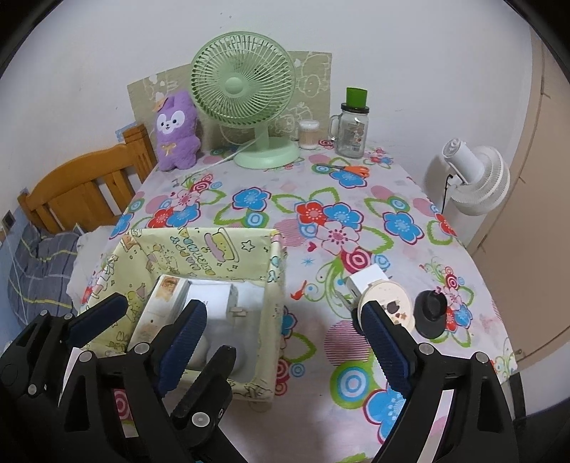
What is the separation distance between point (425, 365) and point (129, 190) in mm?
862

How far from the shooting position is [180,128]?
0.463 m

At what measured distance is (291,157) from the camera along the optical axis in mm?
512

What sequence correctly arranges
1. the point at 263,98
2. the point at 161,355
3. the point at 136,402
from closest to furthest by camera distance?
1. the point at 136,402
2. the point at 161,355
3. the point at 263,98

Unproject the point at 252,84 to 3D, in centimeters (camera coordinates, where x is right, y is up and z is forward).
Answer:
(-5.6, 28.7, 31.5)

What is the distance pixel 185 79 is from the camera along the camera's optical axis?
431 millimetres

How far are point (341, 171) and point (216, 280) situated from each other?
370 mm

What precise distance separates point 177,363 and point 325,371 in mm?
182

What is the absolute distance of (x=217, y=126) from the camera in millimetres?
560

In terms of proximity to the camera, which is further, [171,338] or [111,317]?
[111,317]

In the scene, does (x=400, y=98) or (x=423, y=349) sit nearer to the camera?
(x=423, y=349)

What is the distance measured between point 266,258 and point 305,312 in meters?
0.083

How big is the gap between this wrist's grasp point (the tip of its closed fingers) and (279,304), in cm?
4.9

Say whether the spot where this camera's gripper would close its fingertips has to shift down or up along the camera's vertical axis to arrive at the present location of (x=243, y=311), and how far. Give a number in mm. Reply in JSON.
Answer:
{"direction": "down", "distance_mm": 43}

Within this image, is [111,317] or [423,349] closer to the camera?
[423,349]

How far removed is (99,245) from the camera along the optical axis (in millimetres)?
428

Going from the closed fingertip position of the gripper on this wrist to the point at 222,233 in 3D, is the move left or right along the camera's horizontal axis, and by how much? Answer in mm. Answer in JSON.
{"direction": "left", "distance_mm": 63}

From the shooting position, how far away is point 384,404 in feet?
0.559

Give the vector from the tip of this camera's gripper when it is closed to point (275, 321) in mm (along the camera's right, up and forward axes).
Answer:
(-7, -22, 30)

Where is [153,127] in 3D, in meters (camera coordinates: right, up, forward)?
(-0.399, 0.357, 0.517)

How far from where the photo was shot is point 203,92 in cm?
33.6

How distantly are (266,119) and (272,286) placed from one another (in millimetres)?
369

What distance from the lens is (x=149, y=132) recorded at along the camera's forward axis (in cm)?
52.7

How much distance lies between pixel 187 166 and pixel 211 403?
0.582 meters

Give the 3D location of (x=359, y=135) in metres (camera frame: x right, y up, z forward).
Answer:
(0.190, 0.270, 0.474)

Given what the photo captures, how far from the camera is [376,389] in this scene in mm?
185

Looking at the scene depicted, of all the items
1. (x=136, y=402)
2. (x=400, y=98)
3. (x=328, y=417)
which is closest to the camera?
(x=136, y=402)
